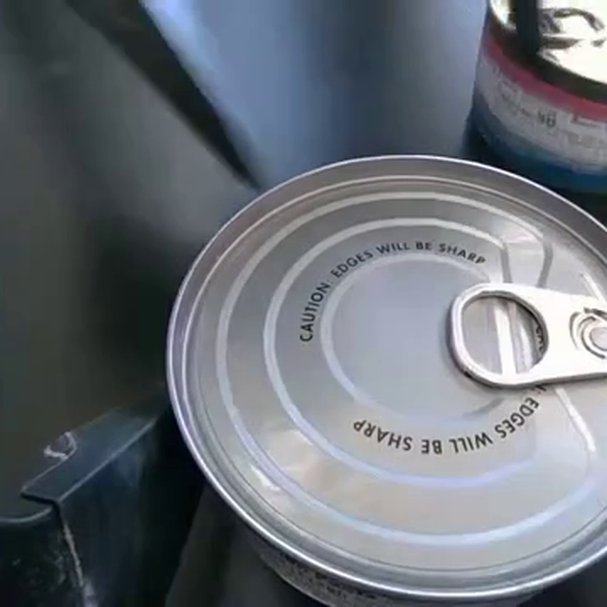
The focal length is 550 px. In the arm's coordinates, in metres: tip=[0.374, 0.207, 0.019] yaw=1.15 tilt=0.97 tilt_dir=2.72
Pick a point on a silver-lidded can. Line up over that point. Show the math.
Silver-lidded can: pixel (429, 380)
Going straight down, the gripper lands at: (431, 397)
Gap right in the picture ~ -0.003 m
Gap up in the picture ~ -0.007 m (measured in the arm's xy plane; from this camera angle, the point appears above the landing spot)
Picture right, in the arm's axes = (cos(yaw), sin(yaw)) = (cos(1.15), sin(1.15)) = (0.408, 0.913)
Picture up, in the arm's axes = (-sin(yaw), cos(yaw)) = (-0.913, 0.408)
Move = gap right * picture right + gap up * picture up = -0.003 * (0.408, 0.913) + (-0.007) * (-0.913, 0.408) = (0.005, -0.006) m
Goal = tip + move = (0.374, 0.207) + (0.005, -0.006) = (0.379, 0.201) m
Distance to move = sqrt(0.005**2 + (-0.006)**2) = 0.008 m
Lined up before moving (within 0.02 m)? 0.008 < 0.02, so yes
